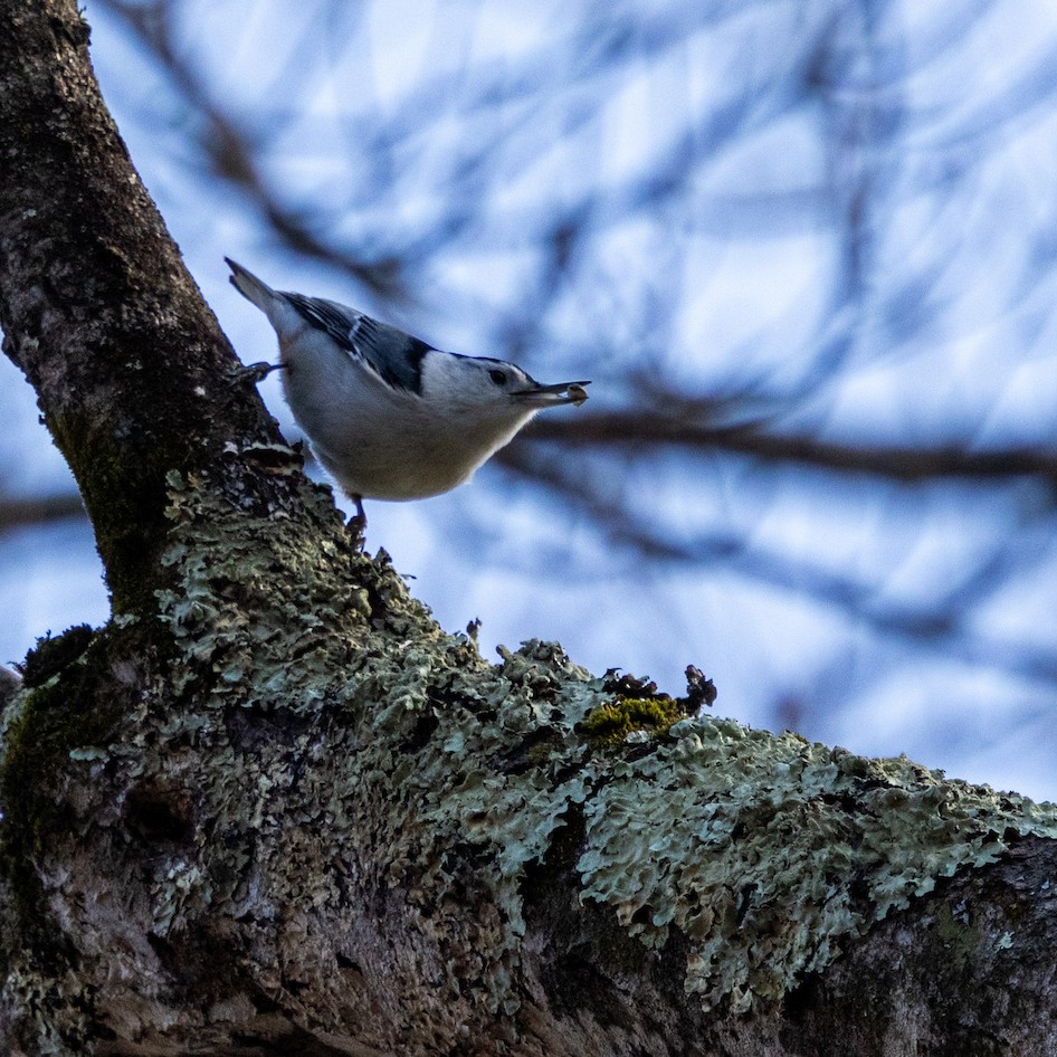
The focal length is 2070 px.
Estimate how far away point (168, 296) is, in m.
0.524
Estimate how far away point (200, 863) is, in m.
0.428
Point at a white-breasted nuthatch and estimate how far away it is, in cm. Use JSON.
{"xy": [393, 397], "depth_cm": 74.0}
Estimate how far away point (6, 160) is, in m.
0.529
